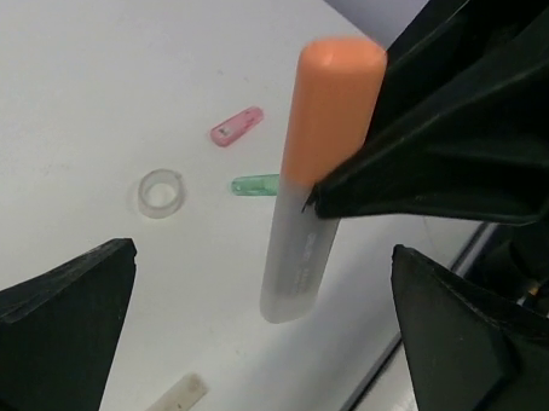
### the depth at the surface at [376, 179]?
Roughly 5.5 inches.

### Between the surface at [512, 161] and the surface at [339, 294], which is further from where the shot was taken?
It's the surface at [339, 294].

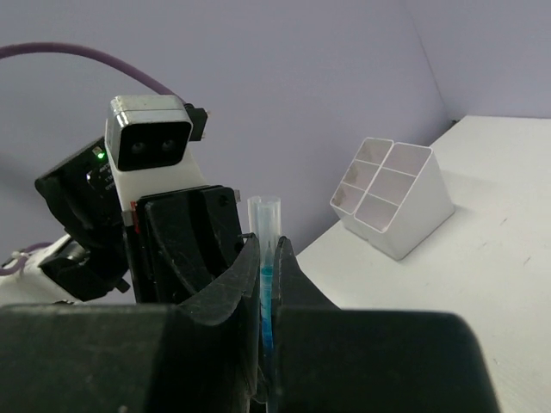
### the depth at the surface at [443, 193]?
Roughly 22.6 inches.

### Between the surface at [174, 89] and the surface at [489, 367], which is further from where the shot was taken?
It's the surface at [174, 89].

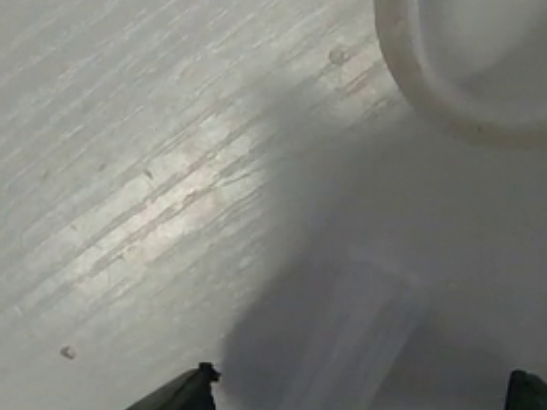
### the depth at the surface at [494, 112]?
Roughly 5.3 inches.

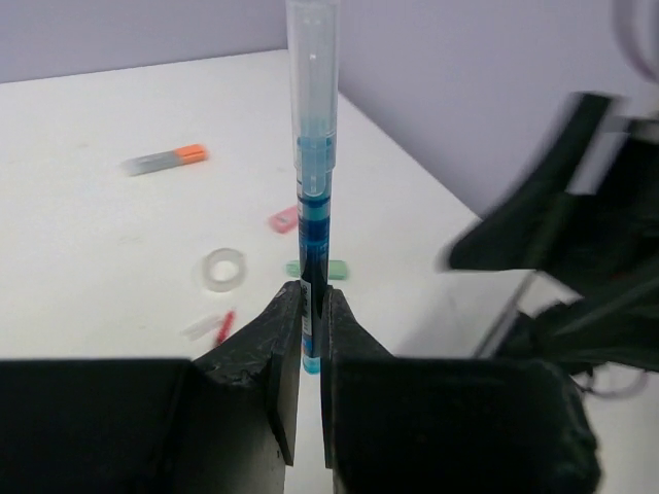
### the depth at the surface at [268, 206]?
Roughly 23.1 inches.

